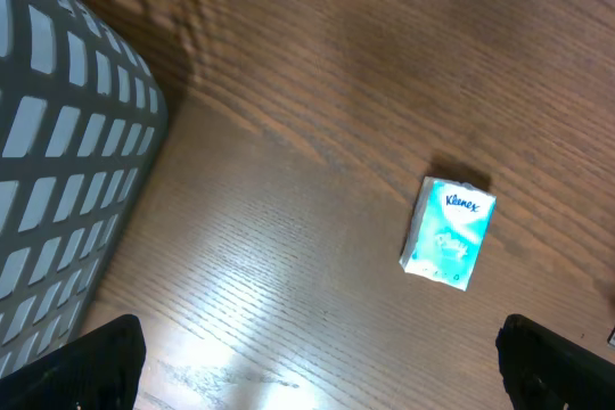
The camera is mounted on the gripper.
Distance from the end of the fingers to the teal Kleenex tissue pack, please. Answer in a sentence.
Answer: Measured from the fingertips, the teal Kleenex tissue pack is 0.207 meters away.
